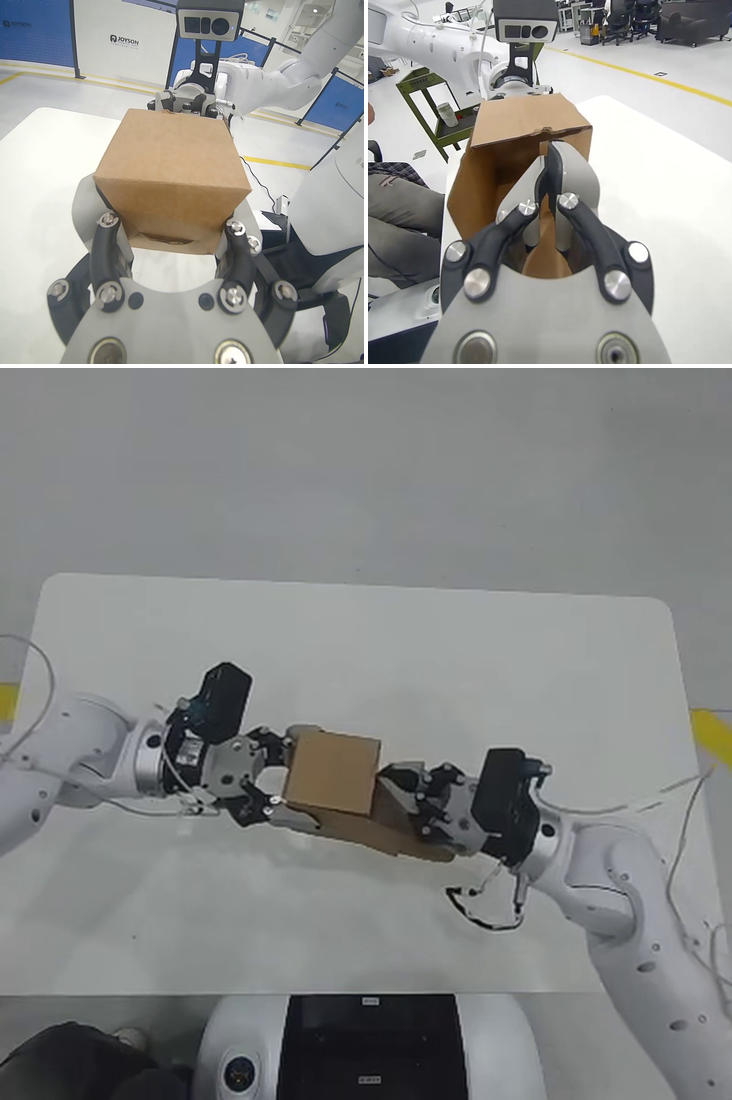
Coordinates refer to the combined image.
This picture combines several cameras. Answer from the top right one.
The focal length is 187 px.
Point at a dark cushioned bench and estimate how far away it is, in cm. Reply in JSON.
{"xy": [696, 21], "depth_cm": 293.2}
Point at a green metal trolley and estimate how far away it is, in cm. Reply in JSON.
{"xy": [423, 83], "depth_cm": 77.0}
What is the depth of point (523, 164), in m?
0.207
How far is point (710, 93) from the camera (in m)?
1.814
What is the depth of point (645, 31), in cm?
398.1
